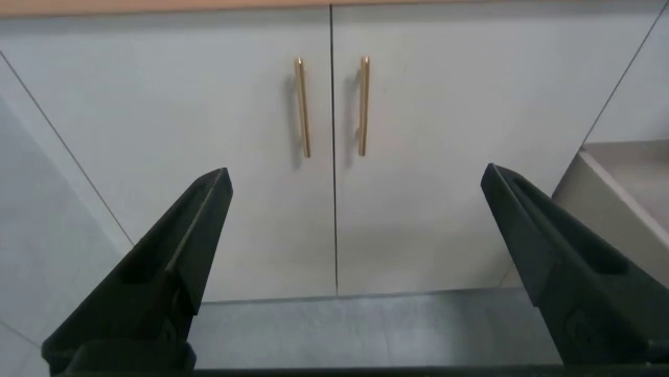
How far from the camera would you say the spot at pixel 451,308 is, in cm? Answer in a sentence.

The distance between the lens and the spot at pixel 451,308 is 92.5 cm.

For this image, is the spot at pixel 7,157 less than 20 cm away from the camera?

No.

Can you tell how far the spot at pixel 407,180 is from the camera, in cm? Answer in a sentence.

From the lens, the spot at pixel 407,180 is about 56.2 cm away.

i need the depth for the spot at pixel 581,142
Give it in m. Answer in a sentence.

In camera coordinates, the spot at pixel 581,142 has a depth of 0.534 m.

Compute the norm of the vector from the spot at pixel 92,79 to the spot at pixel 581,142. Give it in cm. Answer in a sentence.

The 3D distance between the spot at pixel 92,79 and the spot at pixel 581,142 comes to 69.7 cm.

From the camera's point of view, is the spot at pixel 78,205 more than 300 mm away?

Yes.

